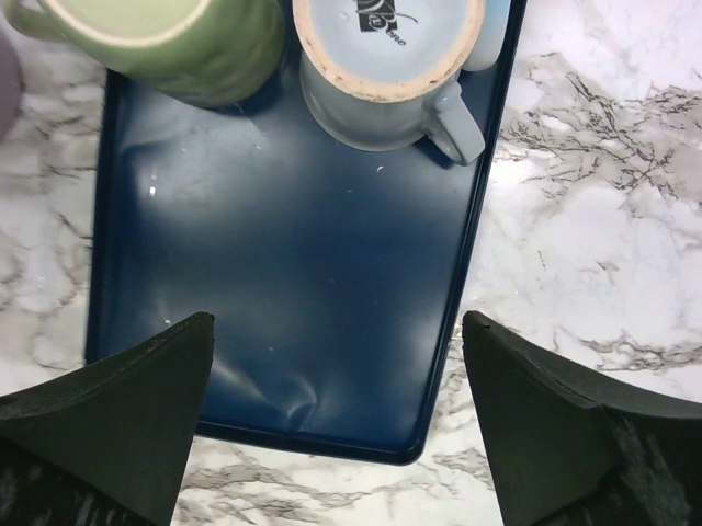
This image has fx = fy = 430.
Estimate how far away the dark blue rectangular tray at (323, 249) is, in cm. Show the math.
Actual size ≈ 21.8 cm
Edge pixels: (98, 179), (473, 235)
Size in pixels = √((473 − 98)² + (235 − 179)²) = 379 px
Distance from the camera = focal length × actual size ÷ size in pixels = 430 × 21.8 ÷ 379 = 24.7 cm
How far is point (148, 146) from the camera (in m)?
0.246
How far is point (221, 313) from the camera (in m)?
0.263
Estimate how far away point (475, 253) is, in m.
0.260
